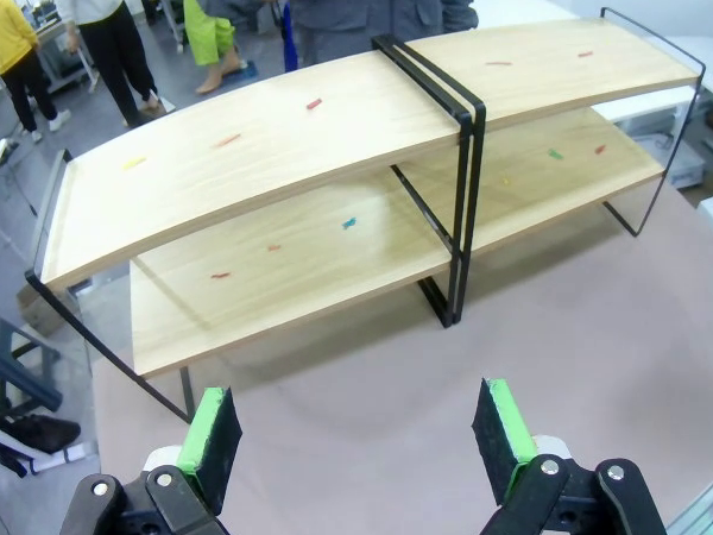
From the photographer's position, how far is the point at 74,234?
1.132ft

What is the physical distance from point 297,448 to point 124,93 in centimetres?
243.3

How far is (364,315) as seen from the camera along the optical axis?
65.0 centimetres

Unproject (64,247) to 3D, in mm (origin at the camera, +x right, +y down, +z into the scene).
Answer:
(-270, -20, 336)

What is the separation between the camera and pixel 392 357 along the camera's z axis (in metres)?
0.60

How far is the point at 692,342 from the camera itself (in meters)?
0.54

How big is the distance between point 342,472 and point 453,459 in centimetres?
14.3

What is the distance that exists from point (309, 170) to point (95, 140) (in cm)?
314.5

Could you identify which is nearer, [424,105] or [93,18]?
[424,105]

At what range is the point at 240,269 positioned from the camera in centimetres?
52.7

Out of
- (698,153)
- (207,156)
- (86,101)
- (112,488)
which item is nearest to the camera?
(112,488)

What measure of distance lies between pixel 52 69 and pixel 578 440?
481.3cm

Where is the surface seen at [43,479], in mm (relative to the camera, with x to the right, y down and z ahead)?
(-1327, 892, 1317)

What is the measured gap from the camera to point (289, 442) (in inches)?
21.39

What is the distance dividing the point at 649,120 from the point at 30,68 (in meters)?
3.61

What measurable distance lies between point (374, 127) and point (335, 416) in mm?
379

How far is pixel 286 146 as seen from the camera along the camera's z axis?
1.218 feet

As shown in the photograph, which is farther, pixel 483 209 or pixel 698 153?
pixel 698 153

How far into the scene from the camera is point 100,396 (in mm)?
606

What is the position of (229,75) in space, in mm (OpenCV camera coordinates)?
(-796, -1225, 2476)

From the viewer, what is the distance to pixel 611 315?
59.6 centimetres

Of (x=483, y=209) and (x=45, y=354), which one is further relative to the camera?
(x=45, y=354)

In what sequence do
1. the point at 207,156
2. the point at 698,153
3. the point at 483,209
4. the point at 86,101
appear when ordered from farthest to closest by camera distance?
the point at 86,101, the point at 698,153, the point at 483,209, the point at 207,156
